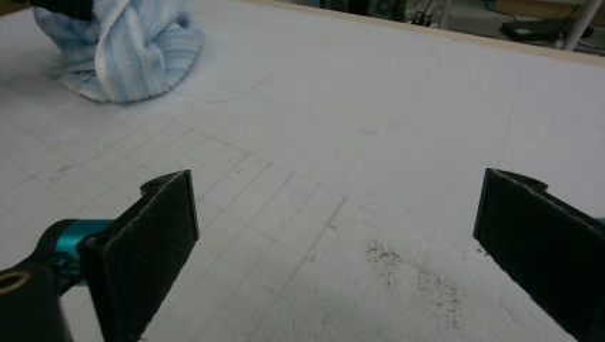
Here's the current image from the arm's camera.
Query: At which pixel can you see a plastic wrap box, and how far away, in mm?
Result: not in frame
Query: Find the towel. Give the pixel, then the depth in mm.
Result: [120, 49], 255 mm
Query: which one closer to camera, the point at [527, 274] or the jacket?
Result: jacket not found
